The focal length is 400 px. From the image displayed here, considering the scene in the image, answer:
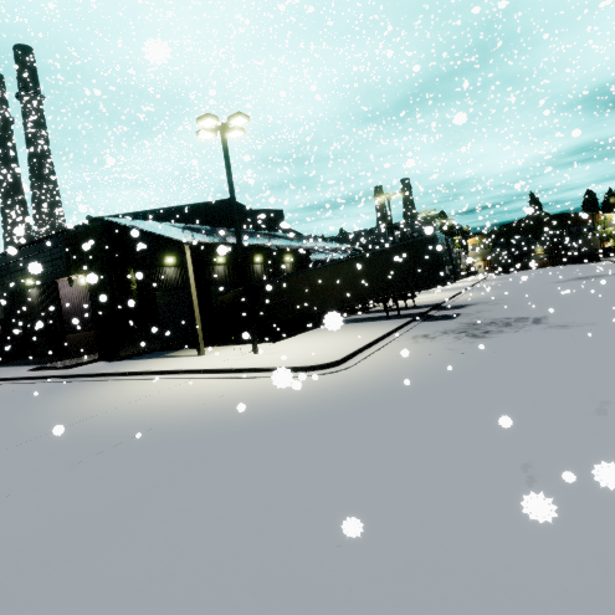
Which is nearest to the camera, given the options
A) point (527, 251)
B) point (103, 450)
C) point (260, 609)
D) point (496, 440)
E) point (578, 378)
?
point (260, 609)

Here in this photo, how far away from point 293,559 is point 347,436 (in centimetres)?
322

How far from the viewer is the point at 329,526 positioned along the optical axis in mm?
4656

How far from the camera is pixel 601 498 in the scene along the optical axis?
4630mm

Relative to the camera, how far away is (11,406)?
1390 cm

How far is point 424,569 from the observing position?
12.6 ft

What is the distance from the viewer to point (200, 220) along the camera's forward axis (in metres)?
28.0

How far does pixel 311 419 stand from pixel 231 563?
4.34m

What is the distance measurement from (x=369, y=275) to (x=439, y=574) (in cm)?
1963

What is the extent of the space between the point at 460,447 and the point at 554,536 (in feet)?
7.11

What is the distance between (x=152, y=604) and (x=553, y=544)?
12.5 feet

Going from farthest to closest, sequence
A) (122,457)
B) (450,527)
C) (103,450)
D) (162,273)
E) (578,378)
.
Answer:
1. (162,273)
2. (578,378)
3. (103,450)
4. (122,457)
5. (450,527)

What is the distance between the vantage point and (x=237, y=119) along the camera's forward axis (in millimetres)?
15770

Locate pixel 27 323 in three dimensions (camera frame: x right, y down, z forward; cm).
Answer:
(-1909, 110, 2581)

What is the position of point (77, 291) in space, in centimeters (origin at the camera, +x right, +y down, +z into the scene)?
(-1479, -104, 2446)

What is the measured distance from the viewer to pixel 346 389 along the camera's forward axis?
10.4 metres

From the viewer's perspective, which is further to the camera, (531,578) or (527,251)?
(527,251)

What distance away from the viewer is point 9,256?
25813mm

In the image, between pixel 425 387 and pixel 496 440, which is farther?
pixel 425 387

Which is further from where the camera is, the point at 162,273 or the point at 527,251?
the point at 527,251

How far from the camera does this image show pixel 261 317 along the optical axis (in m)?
26.5

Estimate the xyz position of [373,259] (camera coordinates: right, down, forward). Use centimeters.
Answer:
(361, -275, 2258)

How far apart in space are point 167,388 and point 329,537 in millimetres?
10392
